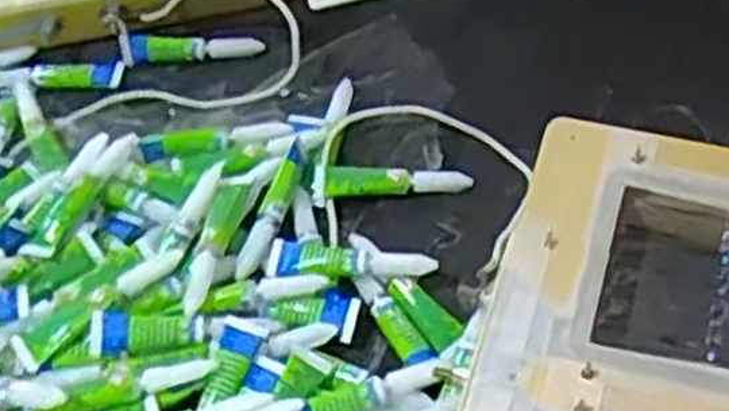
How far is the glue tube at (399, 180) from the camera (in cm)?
54.1
